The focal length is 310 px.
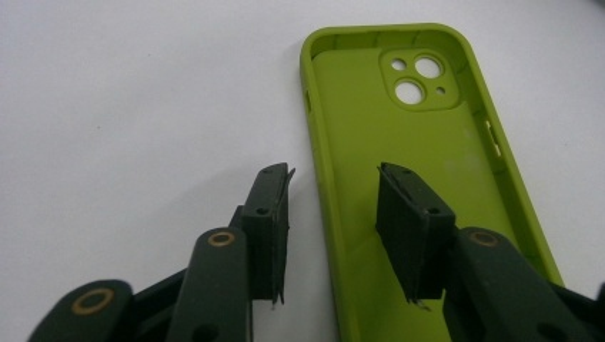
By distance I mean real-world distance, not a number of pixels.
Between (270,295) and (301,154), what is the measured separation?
0.063 metres

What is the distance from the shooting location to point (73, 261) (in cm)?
10.4

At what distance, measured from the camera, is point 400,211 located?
0.260 ft

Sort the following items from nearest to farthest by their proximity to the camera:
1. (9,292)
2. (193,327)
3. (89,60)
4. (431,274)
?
(193,327) < (431,274) < (9,292) < (89,60)

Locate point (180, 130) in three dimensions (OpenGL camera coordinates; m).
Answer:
(-0.049, 0.016, -0.124)

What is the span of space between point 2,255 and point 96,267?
3.1cm

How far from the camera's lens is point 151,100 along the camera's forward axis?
0.128m

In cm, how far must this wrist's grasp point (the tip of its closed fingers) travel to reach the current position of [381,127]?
3.7

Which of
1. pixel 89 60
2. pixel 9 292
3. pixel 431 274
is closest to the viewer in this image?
pixel 431 274

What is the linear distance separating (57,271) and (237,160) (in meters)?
0.071

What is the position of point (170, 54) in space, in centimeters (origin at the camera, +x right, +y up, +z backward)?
(-5.9, 5.2, -13.7)

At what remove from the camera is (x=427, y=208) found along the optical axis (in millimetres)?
70

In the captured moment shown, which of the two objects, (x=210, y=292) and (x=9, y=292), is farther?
(x=9, y=292)

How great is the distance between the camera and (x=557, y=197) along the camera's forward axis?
126 millimetres

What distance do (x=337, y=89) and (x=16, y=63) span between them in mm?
136

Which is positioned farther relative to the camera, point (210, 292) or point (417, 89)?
point (417, 89)

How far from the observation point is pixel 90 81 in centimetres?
12.9

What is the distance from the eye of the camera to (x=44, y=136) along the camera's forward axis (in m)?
0.119

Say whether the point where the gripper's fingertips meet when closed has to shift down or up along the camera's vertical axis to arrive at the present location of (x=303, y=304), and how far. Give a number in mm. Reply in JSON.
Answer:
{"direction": "down", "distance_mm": 38}

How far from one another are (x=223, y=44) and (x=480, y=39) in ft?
0.412

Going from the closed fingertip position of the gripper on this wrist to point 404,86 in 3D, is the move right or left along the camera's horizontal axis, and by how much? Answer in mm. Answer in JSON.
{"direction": "right", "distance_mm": 36}

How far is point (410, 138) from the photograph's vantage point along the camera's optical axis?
12.7 cm

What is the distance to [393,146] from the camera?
0.125 metres

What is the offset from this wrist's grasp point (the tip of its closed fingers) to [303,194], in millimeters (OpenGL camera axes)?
(-10, -2, -5)

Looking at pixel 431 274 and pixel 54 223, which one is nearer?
pixel 431 274

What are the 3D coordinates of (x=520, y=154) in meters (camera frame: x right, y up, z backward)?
(0.093, 0.007, -0.132)

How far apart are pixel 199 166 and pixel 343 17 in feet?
0.328
